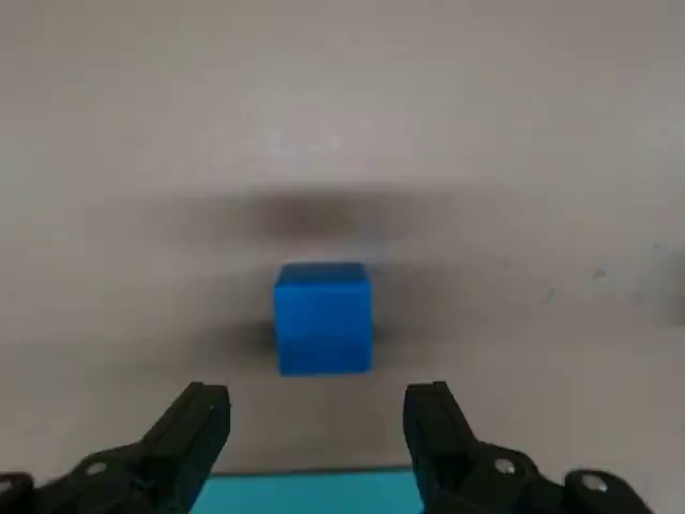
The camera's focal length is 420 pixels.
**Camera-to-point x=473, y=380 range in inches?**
Close to 10.8 inches.

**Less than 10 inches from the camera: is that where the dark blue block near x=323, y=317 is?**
Yes

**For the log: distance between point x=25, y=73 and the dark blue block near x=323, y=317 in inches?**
Best guess: 8.1 inches.

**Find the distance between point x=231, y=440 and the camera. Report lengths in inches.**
Around 10.7 inches.

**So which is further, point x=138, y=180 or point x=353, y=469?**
It's point x=353, y=469.

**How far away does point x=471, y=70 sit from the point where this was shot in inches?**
Roughly 9.2 inches.

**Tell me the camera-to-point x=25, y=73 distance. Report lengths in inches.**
Point x=25, y=73 sits about 8.7 inches away.

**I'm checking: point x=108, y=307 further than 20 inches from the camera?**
No

